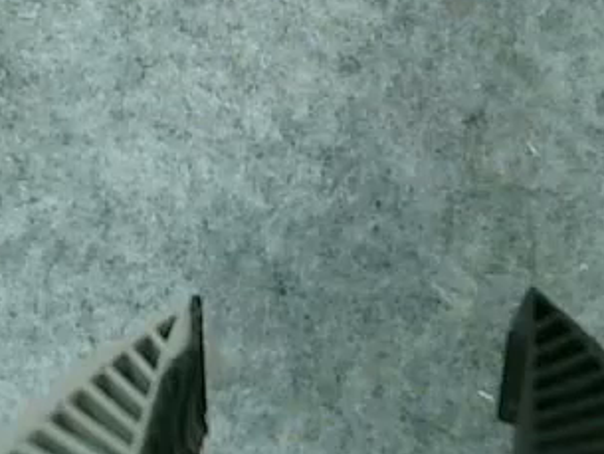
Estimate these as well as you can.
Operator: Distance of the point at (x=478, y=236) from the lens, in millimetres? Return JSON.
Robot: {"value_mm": 168}
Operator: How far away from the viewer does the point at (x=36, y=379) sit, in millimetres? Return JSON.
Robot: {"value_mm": 149}
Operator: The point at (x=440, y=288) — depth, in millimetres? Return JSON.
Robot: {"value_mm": 165}
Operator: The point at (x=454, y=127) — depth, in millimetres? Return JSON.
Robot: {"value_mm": 168}
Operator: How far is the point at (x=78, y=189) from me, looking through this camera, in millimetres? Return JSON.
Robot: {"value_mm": 153}
